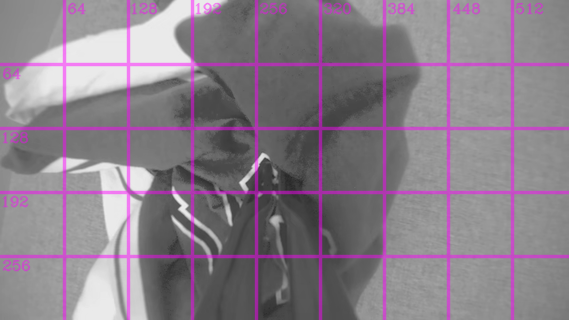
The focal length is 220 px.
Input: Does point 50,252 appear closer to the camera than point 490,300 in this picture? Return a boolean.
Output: false
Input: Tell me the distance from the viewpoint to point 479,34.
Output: Around 0.148 m.
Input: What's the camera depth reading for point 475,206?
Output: Its depth is about 0.135 m.
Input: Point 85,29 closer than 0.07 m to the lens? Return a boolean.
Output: false
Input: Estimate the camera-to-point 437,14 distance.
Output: 0.150 m, roughly.
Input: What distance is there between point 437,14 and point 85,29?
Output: Somewhere around 0.273 m.
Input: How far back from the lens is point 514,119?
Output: 0.140 m, roughly.
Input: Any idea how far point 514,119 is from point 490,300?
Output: That's roughly 0.123 m.
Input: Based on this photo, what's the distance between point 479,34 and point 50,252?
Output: Roughly 0.355 m in a straight line.
